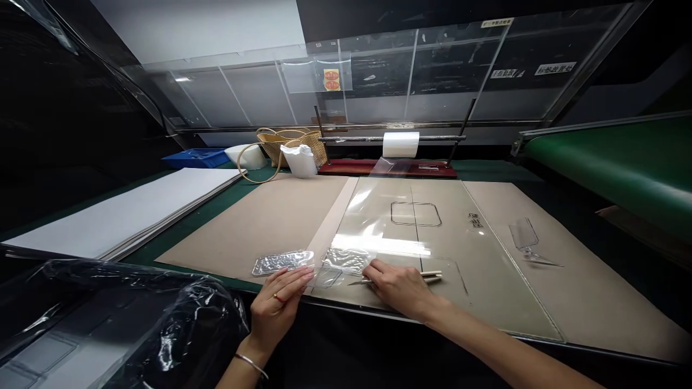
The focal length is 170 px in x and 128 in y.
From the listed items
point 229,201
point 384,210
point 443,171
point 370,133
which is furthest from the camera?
point 370,133

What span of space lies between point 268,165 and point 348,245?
26.17 inches

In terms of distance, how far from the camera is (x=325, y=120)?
69.6cm

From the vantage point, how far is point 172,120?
805mm

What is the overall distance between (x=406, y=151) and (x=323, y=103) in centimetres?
39.6

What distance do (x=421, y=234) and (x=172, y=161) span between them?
1157mm

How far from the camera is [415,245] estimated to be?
0.36 m

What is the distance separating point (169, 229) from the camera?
1.552 feet

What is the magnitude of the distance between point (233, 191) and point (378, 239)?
0.56m

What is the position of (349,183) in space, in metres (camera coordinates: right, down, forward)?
(-0.013, -0.048, 0.598)

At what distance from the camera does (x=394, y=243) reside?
0.37 metres

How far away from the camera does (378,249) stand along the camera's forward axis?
355 mm

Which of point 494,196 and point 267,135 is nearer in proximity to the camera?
point 494,196

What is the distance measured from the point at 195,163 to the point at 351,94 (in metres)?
0.82

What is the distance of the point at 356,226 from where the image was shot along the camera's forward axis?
41.4 centimetres

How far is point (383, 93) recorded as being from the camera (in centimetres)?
58.0

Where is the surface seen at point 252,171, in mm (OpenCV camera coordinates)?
(-446, -131, 762)

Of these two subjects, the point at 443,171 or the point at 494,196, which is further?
the point at 443,171

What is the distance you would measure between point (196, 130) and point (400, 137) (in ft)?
3.34

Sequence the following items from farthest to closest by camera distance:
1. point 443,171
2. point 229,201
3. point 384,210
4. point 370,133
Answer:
1. point 370,133
2. point 443,171
3. point 229,201
4. point 384,210

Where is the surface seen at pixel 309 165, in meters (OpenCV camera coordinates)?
(-0.168, -0.150, 0.669)

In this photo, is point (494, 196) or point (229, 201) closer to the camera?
point (494, 196)

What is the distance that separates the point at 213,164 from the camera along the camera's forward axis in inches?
32.68
